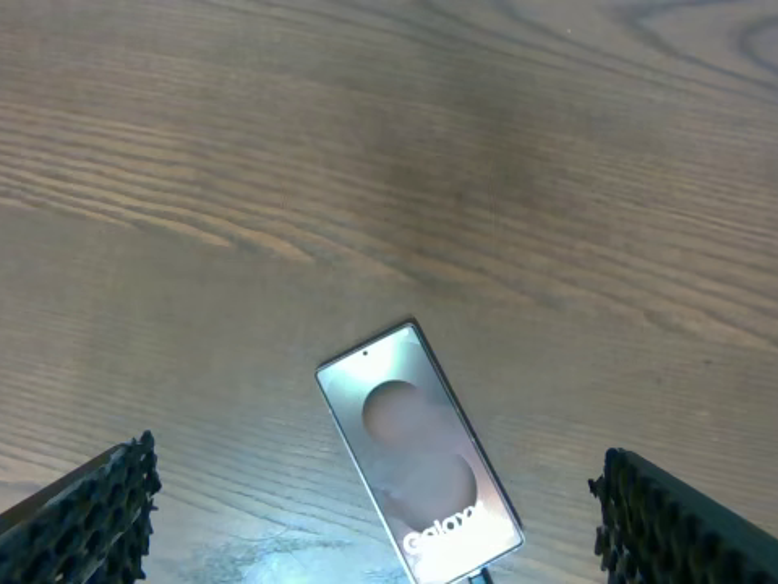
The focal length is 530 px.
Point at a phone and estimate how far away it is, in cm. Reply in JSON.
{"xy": [446, 513], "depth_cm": 34.9}
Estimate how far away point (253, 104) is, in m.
0.408
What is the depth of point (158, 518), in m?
0.351
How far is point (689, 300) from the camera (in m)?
0.381
